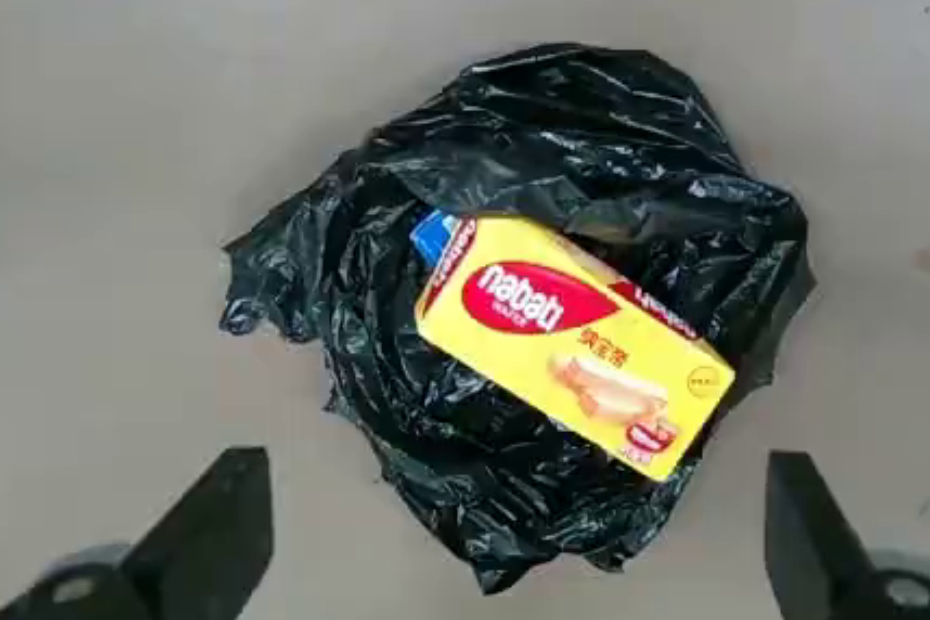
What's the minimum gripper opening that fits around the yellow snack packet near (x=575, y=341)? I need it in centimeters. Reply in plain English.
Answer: The width across the yellow snack packet near (x=575, y=341) works out to 10.3 centimeters.
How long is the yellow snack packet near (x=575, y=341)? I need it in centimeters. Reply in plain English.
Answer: The length of the yellow snack packet near (x=575, y=341) is about 21.1 centimeters.
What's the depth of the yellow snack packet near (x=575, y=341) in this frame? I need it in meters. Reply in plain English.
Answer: The yellow snack packet near (x=575, y=341) lies at roughly 0.550 meters from the camera.
